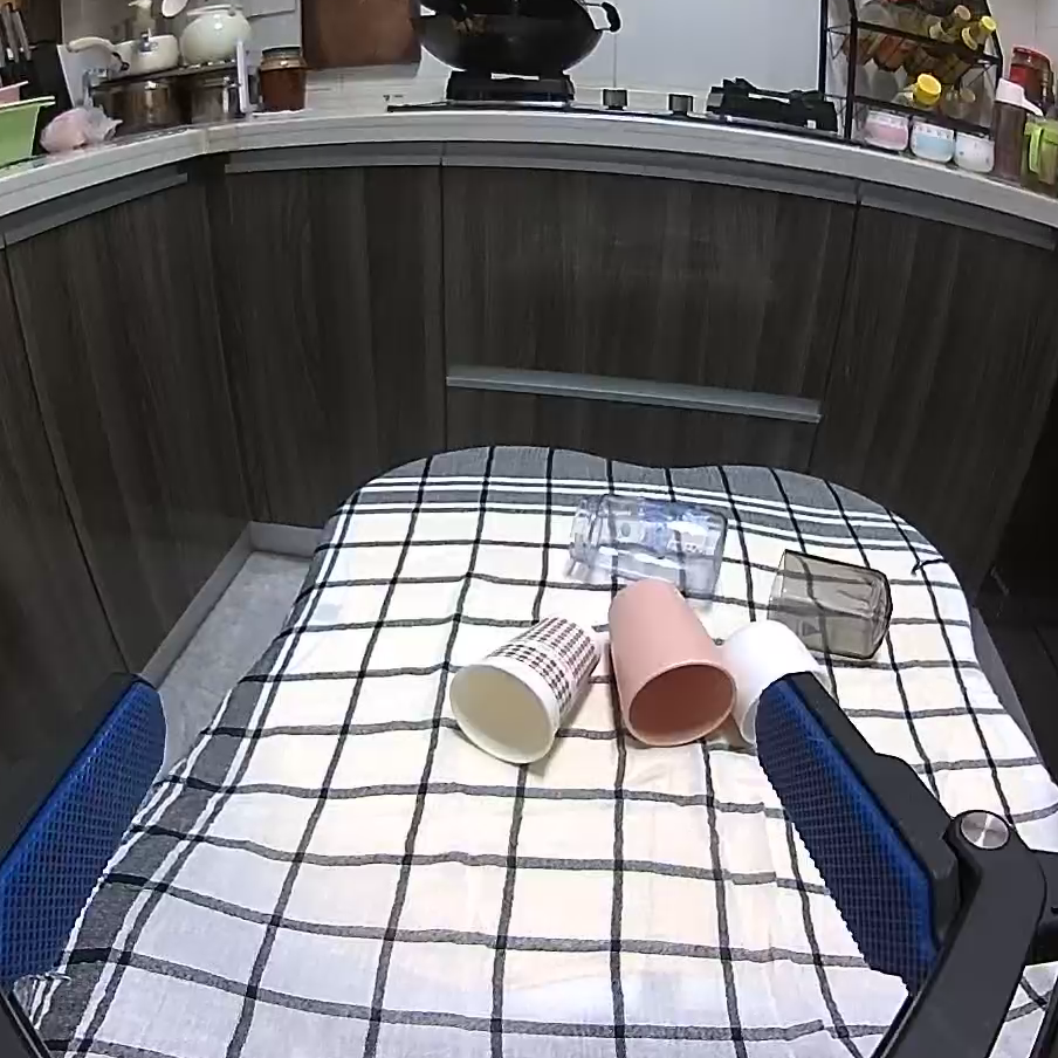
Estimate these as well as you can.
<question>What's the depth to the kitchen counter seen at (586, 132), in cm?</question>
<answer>It's 86.6 centimetres away.</answer>
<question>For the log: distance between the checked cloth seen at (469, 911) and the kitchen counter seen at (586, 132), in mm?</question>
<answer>approx 884 millimetres</answer>
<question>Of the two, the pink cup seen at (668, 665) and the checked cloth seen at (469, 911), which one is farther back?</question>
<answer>The pink cup is deeper.</answer>
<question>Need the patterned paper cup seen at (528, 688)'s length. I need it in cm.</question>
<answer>Roughly 10.1 centimetres.</answer>
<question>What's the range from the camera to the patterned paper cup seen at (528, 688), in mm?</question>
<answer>Roughly 401 millimetres from the viewpoint.</answer>
